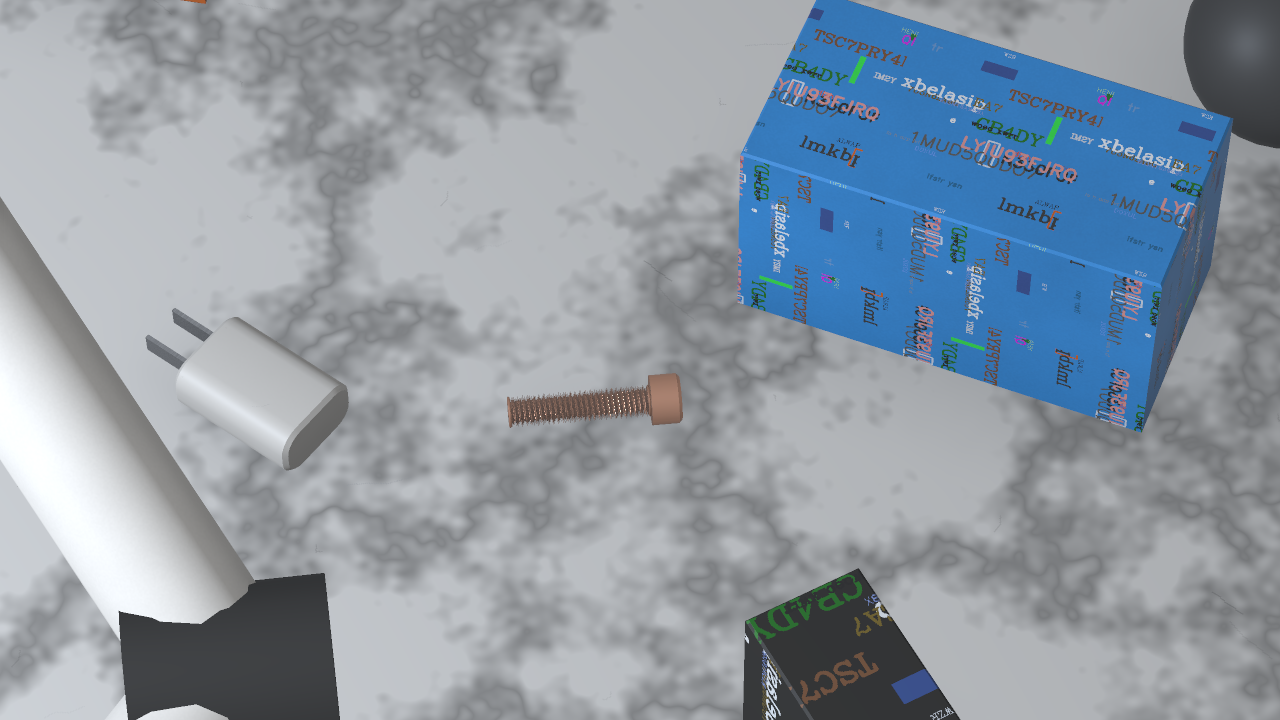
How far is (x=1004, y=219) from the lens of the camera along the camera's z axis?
57.09 inches

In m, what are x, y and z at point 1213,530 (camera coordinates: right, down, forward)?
(0.174, 0.052, 1.479)

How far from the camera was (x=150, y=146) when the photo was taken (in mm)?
1565

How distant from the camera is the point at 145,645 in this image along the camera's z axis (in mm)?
1308

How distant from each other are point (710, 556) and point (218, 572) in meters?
0.207

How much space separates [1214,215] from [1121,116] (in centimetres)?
5.3

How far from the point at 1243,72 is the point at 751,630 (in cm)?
28.0

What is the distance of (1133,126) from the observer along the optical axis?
1.470m

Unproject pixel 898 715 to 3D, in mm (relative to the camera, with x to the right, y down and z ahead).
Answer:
(71, 98, 1338)

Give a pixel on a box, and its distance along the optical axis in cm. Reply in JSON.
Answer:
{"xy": [980, 210], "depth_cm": 145.2}

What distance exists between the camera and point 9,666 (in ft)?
4.770

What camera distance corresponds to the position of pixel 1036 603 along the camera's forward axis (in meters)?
1.464

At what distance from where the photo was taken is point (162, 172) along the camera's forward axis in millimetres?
1559

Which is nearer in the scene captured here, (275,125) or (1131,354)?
(1131,354)

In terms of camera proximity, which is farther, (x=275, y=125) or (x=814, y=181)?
(x=275, y=125)

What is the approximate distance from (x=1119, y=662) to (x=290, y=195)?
1.013 feet

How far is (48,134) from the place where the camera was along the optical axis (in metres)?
1.568

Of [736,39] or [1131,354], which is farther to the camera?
[736,39]
